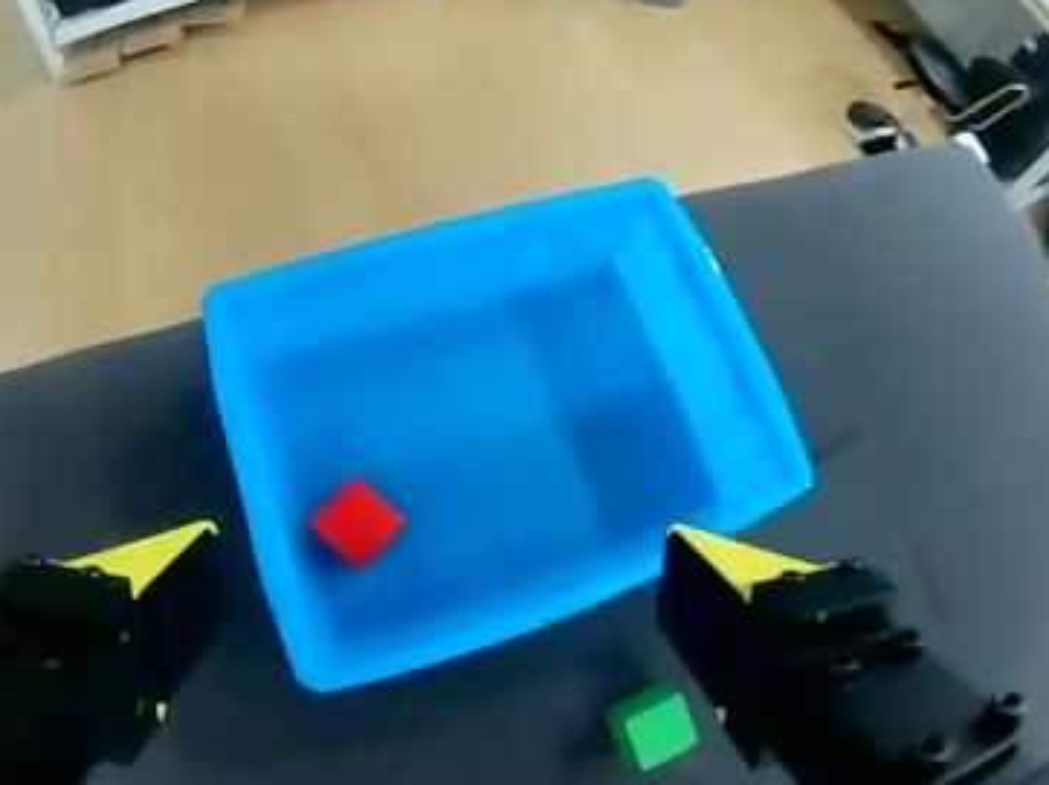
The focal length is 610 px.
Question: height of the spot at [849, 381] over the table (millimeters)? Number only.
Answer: 0

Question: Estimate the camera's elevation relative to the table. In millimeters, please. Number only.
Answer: 294

